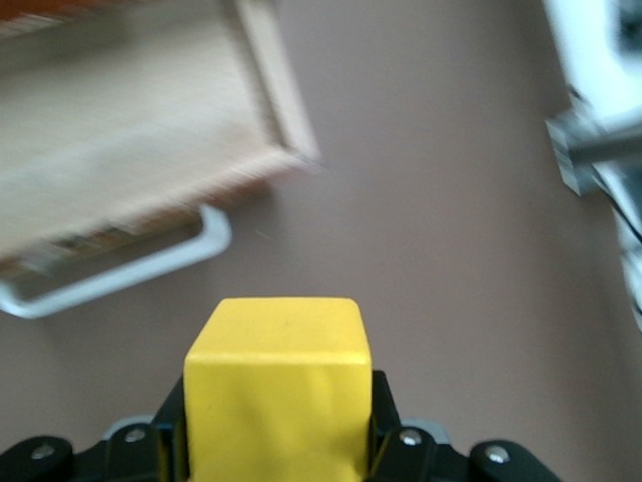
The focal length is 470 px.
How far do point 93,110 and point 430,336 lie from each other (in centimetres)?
41.2

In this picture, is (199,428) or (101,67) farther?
(101,67)

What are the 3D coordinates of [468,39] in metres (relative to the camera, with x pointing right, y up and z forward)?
(0.168, 0.230, 0.530)

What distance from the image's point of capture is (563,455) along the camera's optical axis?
58.5 cm

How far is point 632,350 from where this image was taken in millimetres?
594

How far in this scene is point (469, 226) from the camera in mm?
546

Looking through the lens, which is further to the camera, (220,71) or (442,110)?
(442,110)

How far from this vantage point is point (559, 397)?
0.580 meters

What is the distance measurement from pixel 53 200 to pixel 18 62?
104mm

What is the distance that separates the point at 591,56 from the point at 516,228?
0.207 metres

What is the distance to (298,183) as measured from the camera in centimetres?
51.0

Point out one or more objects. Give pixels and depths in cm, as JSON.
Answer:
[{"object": "plain-faced yellow block", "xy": [277, 400], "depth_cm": 12.7}]

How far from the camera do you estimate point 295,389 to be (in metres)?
0.127

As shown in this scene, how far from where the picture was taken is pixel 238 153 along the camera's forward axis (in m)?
0.378

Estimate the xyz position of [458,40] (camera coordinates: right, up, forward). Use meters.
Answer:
(0.156, 0.228, 0.528)

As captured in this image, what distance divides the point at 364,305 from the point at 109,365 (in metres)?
0.276

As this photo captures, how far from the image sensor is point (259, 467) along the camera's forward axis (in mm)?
130

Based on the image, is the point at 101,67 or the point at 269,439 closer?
the point at 269,439
